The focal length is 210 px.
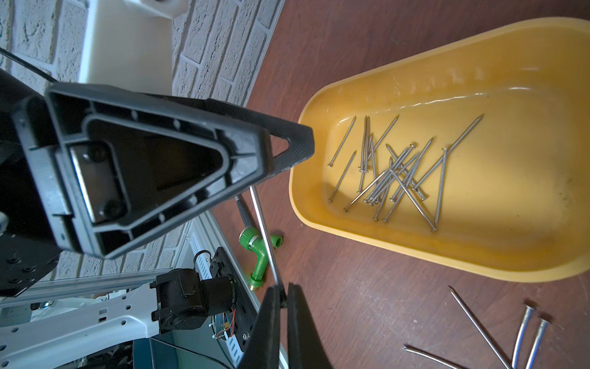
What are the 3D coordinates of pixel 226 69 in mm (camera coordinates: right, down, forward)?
(-156, -275, 551)

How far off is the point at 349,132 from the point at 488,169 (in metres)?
0.151

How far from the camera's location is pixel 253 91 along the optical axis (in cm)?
50.0

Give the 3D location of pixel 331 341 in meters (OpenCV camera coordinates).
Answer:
(0.062, 0.200, 0.277)

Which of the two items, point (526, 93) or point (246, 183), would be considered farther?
point (526, 93)

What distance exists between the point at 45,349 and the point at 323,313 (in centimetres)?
37.1

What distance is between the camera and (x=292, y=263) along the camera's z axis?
13.41 inches

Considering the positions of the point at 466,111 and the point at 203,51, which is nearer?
the point at 466,111

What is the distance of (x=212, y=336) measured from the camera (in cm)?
46.1

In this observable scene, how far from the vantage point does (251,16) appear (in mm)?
530

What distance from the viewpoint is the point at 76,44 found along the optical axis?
379 millimetres

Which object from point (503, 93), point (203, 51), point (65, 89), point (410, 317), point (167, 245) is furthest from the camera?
point (167, 245)

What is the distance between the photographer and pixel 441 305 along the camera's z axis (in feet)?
0.660

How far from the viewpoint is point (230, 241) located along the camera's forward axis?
0.488 m

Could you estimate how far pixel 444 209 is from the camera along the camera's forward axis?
207 mm

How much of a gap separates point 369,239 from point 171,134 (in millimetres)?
181

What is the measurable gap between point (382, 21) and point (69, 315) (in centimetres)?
59.3

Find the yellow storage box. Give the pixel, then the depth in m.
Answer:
[497,243], 0.178 m
